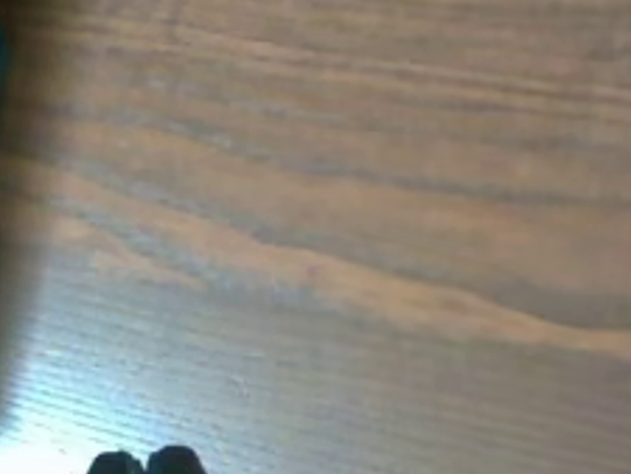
How far does the camera sit from the spot at x=486, y=15? Answer in a sentence.
The z-distance from the camera to the spot at x=486, y=15 is 31.3 cm.
Estimate the camera's range to the spot at x=360, y=155. Answer in a sentence.
In camera coordinates, the spot at x=360, y=155 has a depth of 31.7 cm.
Need depth of the spot at x=46, y=349 from the camera. Answer in a sentence.
The spot at x=46, y=349 is at a depth of 32.7 cm.
Find the distance between the spot at x=178, y=197 and the camera. Answer in a sentence.
The range from the camera to the spot at x=178, y=197 is 32.3 cm.
Give me the depth of the spot at x=290, y=248. Answer in a sentence.
Relative to the camera, the spot at x=290, y=248 sits at a depth of 31.9 cm.
How much distance lies between the spot at x=21, y=410 and the spot at x=290, y=248, point to point? Answer in a sentence.
The 3D distance between the spot at x=21, y=410 and the spot at x=290, y=248 comes to 11.7 cm.
What is the depth value of the spot at x=21, y=410? Answer in a sentence.
The camera is separated from the spot at x=21, y=410 by 32.8 cm.
